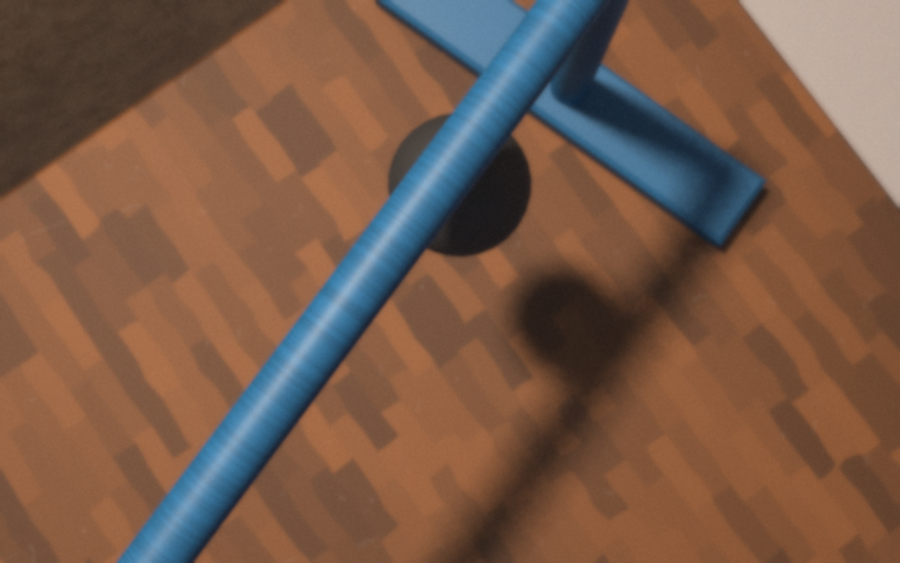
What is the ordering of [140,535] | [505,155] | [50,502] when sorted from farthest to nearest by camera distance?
1. [50,502]
2. [505,155]
3. [140,535]

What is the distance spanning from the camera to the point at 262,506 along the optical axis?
0.423m

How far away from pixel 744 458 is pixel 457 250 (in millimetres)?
175

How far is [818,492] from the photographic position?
424 mm

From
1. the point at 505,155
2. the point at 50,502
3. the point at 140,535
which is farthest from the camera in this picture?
the point at 50,502

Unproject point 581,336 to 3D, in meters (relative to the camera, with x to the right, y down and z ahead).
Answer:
(0.049, 0.020, 0.430)

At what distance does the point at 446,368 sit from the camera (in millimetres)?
428

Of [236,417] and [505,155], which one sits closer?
[236,417]

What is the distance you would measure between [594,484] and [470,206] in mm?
165

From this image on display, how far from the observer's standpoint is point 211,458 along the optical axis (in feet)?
0.852

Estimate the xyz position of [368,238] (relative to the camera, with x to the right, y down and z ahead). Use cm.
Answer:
(-1.9, -1.0, 26.6)

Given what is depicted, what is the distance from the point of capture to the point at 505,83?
0.268 meters

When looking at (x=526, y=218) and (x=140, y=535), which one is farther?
(x=526, y=218)

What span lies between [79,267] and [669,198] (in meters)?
0.223

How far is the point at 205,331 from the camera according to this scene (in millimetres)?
430

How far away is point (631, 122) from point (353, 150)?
0.105 meters

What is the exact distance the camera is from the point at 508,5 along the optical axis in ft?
1.412

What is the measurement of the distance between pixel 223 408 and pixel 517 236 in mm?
128

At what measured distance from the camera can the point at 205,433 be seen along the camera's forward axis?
426 millimetres

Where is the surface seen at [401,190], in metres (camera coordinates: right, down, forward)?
(-0.011, -0.021, 0.268)

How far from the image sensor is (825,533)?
16.63 inches

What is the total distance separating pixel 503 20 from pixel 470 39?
0.047 feet
